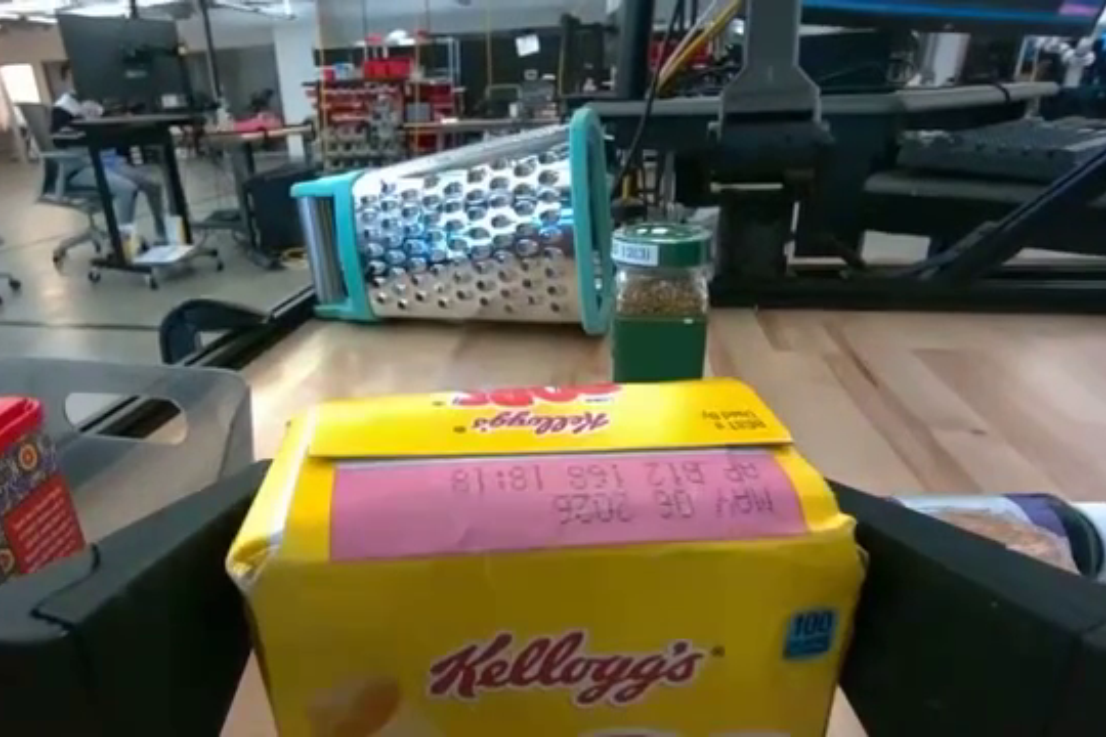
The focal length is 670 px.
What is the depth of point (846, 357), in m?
0.434
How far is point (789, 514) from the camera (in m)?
0.074
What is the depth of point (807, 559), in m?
0.073
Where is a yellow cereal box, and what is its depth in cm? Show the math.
Pixel: (537, 559)
Endpoints: (230, 558), (859, 558)
Apparent size = 859 − 230 = 629 px
Real size ≈ 7.0 cm
Distance from the camera = focal length × real size / apparent size = 670 × 7.0 / 629 = 7.5 cm
